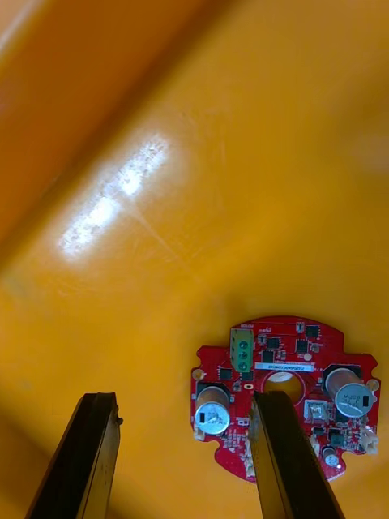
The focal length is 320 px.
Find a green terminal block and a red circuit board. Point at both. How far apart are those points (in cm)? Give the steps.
Green terminal block: pixel (241, 343), depth ≈ 14.4 cm
Red circuit board: pixel (312, 368), depth ≈ 15.4 cm
Difference in the image plane ≈ 4.0 cm
Depth difference = 15.4 - 14.4 = 1.0 cm
Straight-line distance = √(difference in the image plane² + depth difference²) = √(4.0² + 1.0²) = 4.1 cm
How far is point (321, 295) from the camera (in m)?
0.15
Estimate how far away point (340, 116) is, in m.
0.13
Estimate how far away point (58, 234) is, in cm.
15.7
